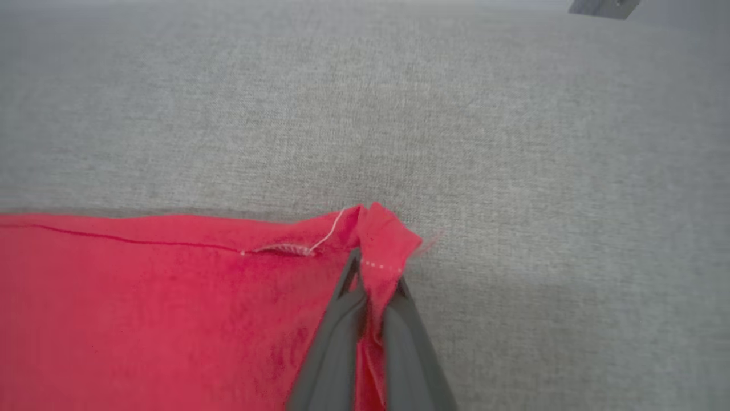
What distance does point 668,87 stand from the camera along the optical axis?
16.6 centimetres

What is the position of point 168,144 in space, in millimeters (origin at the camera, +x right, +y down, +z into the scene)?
(-105, -32, 149)

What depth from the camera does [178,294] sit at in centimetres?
11.8

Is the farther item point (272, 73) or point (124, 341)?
point (272, 73)

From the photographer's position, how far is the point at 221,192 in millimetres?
139

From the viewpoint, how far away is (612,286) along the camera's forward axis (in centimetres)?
12.3

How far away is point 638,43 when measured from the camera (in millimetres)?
178

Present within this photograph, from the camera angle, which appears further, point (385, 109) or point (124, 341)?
point (385, 109)

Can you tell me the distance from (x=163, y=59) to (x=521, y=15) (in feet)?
0.762

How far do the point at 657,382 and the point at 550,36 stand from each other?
7.64 inches

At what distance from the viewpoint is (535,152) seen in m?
0.144

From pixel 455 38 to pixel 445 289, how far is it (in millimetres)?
150

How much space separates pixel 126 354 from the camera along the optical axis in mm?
110

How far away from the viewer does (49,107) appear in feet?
0.534

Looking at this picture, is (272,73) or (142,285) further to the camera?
(272,73)

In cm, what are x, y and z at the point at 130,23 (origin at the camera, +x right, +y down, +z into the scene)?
(-16.1, -12.5, 18.6)

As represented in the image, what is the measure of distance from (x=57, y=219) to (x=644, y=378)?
27.7cm

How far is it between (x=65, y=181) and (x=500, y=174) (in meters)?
0.228

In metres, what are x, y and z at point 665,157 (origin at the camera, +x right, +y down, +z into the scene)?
(0.166, -0.026, 0.147)

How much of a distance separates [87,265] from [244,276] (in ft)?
0.246

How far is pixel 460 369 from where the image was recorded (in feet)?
0.373
